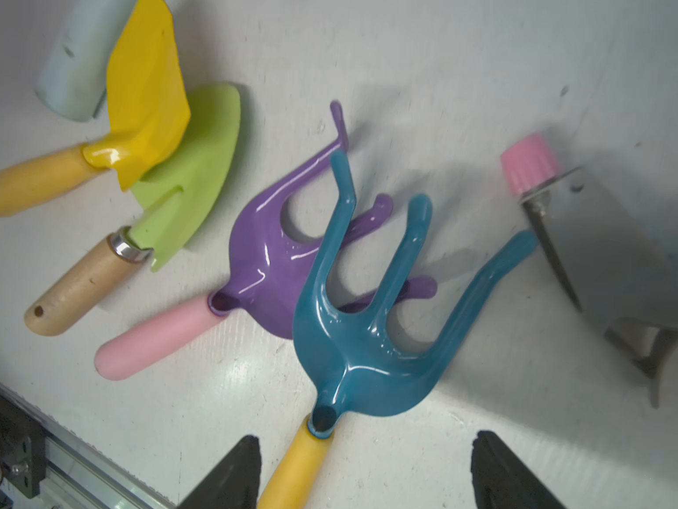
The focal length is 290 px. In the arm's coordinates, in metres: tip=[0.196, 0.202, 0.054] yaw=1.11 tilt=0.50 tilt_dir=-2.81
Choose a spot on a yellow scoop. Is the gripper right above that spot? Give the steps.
Yellow scoop: pixel (147, 97)
Where the gripper would land: (388, 391)
Gap right in the picture: about -0.123 m
Gap up in the picture: about 0.126 m
Picture right, in the arm's axes = (cos(yaw), sin(yaw)) = (cos(1.11), sin(1.11)) = (0.445, 0.896)
Picture up, in the arm's axes = (-sin(yaw), cos(yaw)) = (-0.896, 0.445)
Move = gap right * picture right + gap up * picture up = -0.123 * (0.445, 0.896) + 0.126 * (-0.896, 0.445) = (-0.168, -0.054) m
Target = tip + move = (0.196, 0.202) + (-0.168, -0.054) = (0.028, 0.148) m
Distance to move = sqrt((-0.168)^2 + (-0.054)^2) = 0.176 m
Lined up (within 0.02 m)? 0.176 >= 0.02, so no
